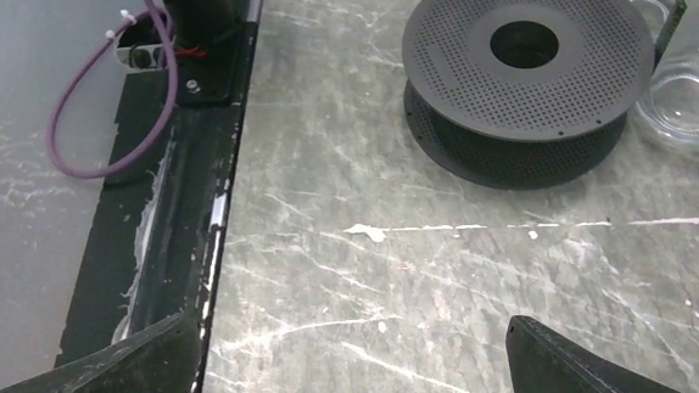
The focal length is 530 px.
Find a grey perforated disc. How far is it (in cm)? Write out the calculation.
Pixel: (526, 100)
Endpoints: (403, 57), (652, 57)
Apparent size = 652 - 403 = 249 px
Actual size ≈ 19.4 cm
Depth = focal length * actual size / apparent size = 530 * 19.4 / 249 = 41.3 cm
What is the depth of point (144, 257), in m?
0.442
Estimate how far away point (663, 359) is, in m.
0.373
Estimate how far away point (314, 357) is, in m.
0.396
